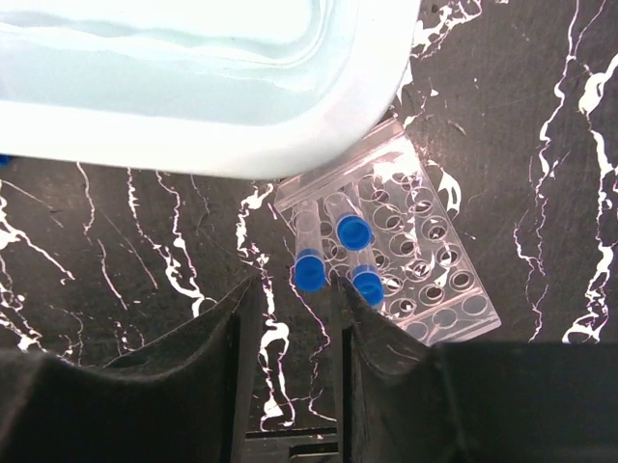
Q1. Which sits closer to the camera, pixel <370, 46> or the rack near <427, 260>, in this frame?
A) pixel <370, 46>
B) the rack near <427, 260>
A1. A

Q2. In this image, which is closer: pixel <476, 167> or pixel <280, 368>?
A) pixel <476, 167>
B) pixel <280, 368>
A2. A

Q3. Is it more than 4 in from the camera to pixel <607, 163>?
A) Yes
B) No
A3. A

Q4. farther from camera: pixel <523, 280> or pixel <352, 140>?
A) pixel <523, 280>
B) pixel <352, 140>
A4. A

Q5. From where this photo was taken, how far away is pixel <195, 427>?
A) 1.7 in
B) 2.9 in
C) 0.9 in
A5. B

